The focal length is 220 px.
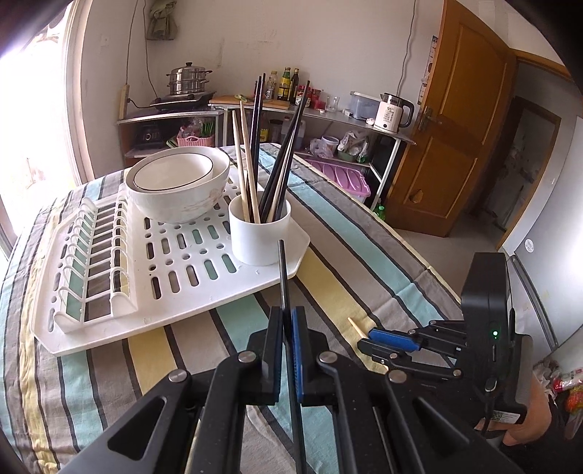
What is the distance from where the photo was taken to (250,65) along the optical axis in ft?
3.651

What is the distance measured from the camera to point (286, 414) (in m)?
0.158

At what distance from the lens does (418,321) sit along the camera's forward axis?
24.5 centimetres

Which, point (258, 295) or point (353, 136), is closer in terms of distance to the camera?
point (258, 295)

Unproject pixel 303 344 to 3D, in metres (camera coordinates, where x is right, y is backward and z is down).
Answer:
(0.006, -0.088, 0.037)

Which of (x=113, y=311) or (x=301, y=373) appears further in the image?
(x=113, y=311)

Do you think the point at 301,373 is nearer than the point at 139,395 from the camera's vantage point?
Yes

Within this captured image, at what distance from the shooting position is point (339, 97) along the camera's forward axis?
126.5 centimetres

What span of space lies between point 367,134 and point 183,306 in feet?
5.227

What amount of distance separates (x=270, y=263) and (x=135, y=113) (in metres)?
1.546

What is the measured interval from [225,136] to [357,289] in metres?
1.200

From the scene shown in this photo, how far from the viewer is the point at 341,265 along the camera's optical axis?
0.294 metres

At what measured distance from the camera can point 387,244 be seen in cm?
34.3

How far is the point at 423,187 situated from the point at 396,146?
45.7 centimetres

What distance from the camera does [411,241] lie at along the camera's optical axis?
5.224 ft

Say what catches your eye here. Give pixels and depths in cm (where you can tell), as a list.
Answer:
- black chopstick (282, 269)
- drying rack (175, 269): 23.8 cm

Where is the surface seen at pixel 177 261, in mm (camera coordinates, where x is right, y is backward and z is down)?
(-135, -248, 7)

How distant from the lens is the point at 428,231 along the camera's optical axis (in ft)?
5.489
